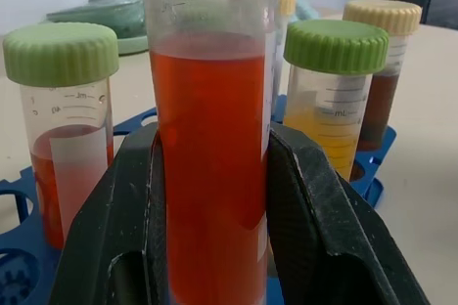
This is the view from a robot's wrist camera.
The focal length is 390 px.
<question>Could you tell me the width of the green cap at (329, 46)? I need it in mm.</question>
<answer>32</answer>
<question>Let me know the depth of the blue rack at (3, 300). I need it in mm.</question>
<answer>138</answer>
